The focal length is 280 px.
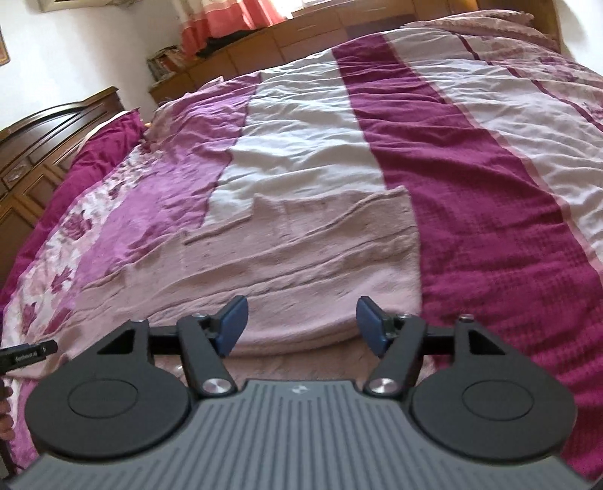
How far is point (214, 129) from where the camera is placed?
75.7cm

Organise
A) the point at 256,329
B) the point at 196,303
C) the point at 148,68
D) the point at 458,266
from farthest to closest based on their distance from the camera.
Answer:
the point at 148,68 → the point at 196,303 → the point at 256,329 → the point at 458,266

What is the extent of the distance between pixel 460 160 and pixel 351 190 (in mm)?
139

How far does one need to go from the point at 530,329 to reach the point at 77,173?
128.0 centimetres

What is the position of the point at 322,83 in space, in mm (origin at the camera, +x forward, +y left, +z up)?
(709, -61, 427)

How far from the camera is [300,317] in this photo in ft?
0.773

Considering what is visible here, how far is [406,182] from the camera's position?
314 millimetres

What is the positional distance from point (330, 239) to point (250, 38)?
219.3 centimetres

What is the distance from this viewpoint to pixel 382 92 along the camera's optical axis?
539 millimetres

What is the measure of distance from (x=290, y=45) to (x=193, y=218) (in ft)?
6.453

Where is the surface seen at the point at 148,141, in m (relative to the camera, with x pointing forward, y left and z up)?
(1.129, 0.715, 0.441)

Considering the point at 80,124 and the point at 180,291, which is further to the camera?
the point at 80,124

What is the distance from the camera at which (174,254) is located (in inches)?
15.68

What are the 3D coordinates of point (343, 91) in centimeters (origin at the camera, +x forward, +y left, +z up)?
(60.8, -10.1, 34.7)

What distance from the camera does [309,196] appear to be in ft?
1.200

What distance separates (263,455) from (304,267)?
24.1 centimetres

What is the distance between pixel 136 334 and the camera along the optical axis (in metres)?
0.074

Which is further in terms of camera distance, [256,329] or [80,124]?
[80,124]

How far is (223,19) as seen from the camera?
1772 mm

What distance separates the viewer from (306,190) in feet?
1.278

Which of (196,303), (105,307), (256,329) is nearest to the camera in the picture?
(256,329)

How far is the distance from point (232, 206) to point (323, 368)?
1.012 ft
